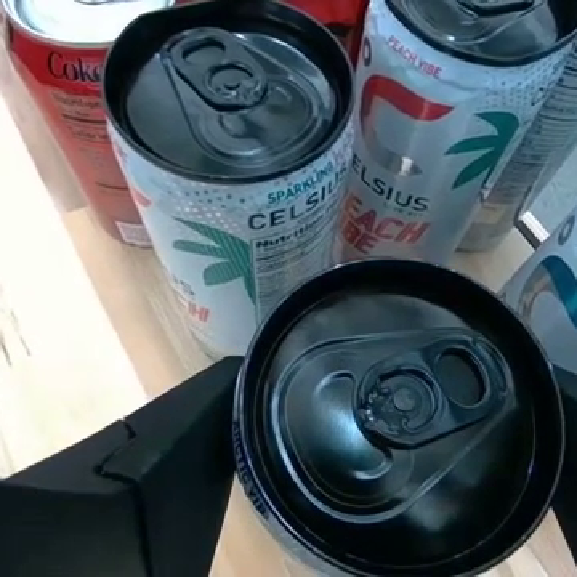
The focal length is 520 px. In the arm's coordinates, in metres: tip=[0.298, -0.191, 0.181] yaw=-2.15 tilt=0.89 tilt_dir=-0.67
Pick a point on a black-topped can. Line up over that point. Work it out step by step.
Black-topped can: at (399, 433)
Where the gripper would land: (386, 380)
Error right in the picture ≈ -0.002 m
Error up in the picture ≈ -0.016 m
Picture right, in the arm's axes = (cos(yaw), sin(yaw)) = (cos(-2.15), sin(-2.15)) = (-0.547, -0.837)
Picture up, in the arm's axes = (-sin(yaw), cos(yaw)) = (0.837, -0.547)
Move = error right × picture right + error up × picture up = -0.002 × (-0.547, -0.837) + (-0.016) × (0.837, -0.547) = (-0.012, 0.010) m
New position = tip + move = (0.298, -0.191) + (-0.012, 0.010) = (0.286, -0.181) m
Length of the move = √((-0.012)² + 0.010²) = 0.016 m
Lined up to begin with (within 0.02 m)? 0.016 < 0.02, so yes
